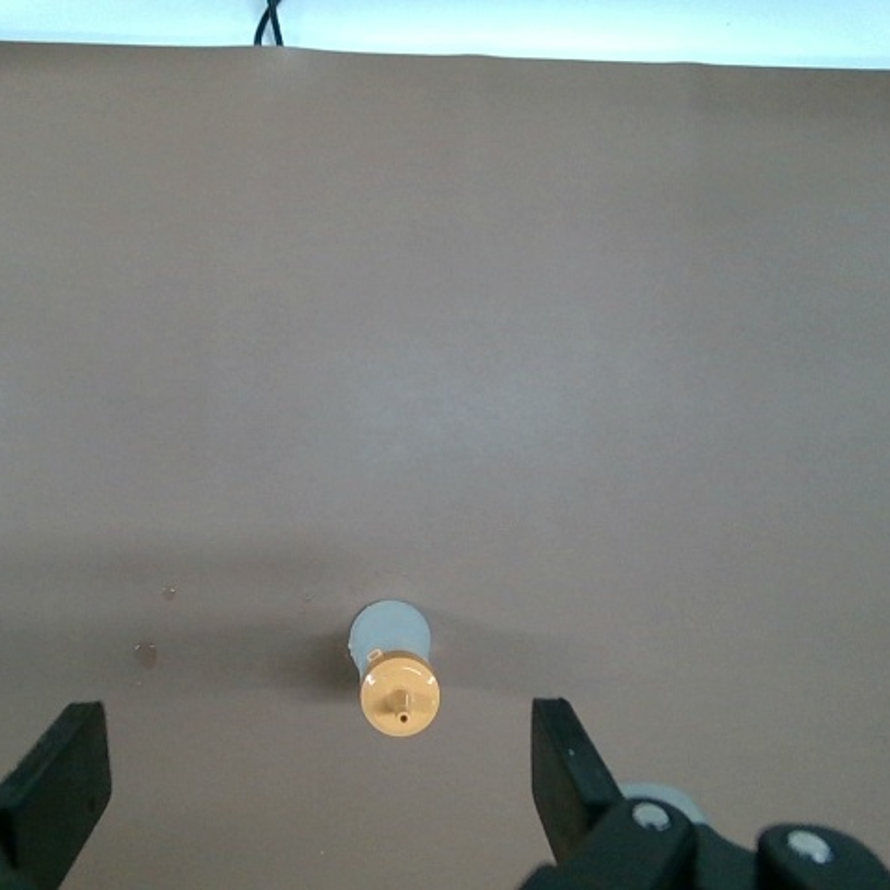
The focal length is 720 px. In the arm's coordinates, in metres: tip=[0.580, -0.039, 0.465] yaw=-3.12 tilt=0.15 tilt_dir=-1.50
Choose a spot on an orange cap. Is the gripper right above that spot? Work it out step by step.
Orange cap: at (401, 696)
Spot straight below the gripper: (357, 531)
Error right in the picture ≈ 0.030 m
Error up in the picture ≈ -0.096 m
Picture right, in the arm's axes = (cos(yaw), sin(yaw)) = (cos(-3.12), sin(-3.12)) = (-1.000, -0.022)
Picture up, in the arm's axes = (-sin(yaw), cos(yaw)) = (0.022, -1.000)
Move = error right · picture right + error up · picture up = 0.030 · (-1.000, -0.022) + (-0.096) · (0.022, -1.000) = (-0.032, 0.095) m
Target = tip + move = (0.580, -0.039) + (-0.032, 0.095) = (0.548, 0.056) m
Distance to move = √((-0.032)² + 0.095²) = 0.100 m
Lined up (within 0.02 m)? 0.100 ≥ 0.02, so no
